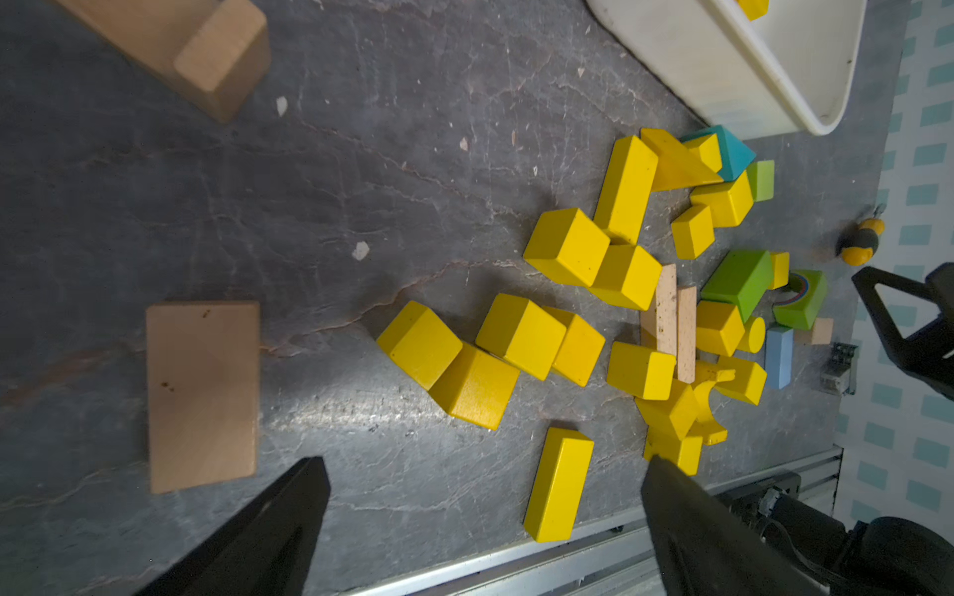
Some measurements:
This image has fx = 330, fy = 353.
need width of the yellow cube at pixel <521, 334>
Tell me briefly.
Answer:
roughly 1.6 inches
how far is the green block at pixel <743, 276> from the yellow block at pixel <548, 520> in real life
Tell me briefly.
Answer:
Best guess: 9.5 inches.
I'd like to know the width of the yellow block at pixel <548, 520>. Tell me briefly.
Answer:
That'd be about 1.3 inches.
